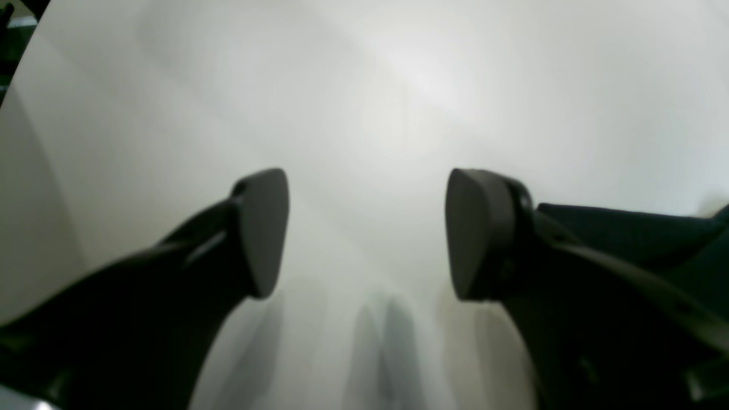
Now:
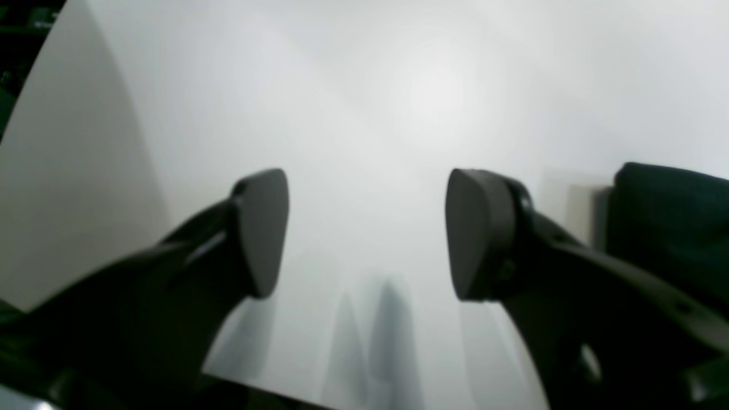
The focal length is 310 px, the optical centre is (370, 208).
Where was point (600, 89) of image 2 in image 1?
[521, 138]
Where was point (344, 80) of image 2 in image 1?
[276, 153]
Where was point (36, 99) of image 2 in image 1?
out of view
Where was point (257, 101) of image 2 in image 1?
[191, 183]
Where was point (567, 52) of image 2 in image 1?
[487, 105]
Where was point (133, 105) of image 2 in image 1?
[67, 198]
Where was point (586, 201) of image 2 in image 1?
hidden
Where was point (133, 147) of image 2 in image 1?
[68, 242]
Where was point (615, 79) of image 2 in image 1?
[535, 127]
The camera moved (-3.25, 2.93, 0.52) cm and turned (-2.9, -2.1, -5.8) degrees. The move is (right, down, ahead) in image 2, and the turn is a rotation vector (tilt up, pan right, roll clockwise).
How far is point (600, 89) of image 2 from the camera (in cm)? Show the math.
Match in image 1: (521, 138)
Lens distortion: small
With the camera's turn undone = (521, 138) rotated by (2.9, 2.1, 5.8) degrees = (545, 137)
Parallax in x = 545 − 600 = -55 px
Pixels from centre = 545 − 370 = 175 px
Depth = (focal length × move right − pixels from centre × move ahead) ÷ parallax = (310 × (-3.25) − 175 × 0.52) ÷ (-55) = (-1007.5 − 91) ÷ (-55) = -1098.5 ÷ (-55) = 20.0 cm
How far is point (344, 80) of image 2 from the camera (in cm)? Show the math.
Match in image 1: (276, 153)
Lens distortion: small
With the camera's turn undone = (276, 153) rotated by (2.9, 2.1, 5.8) degrees = (294, 129)
Parallax in x = 294 − 344 = -50 px
Pixels from centre = 294 − 370 = -76 px
Depth = (focal length × move right − pixels from centre × move ahead) ÷ parallax = (310 × (-3.25) − (-76) × 0.52) ÷ (-50) = (-1007.5 − (-39.52)) ÷ (-50) = -967.98 ÷ (-50) = 19.4 cm
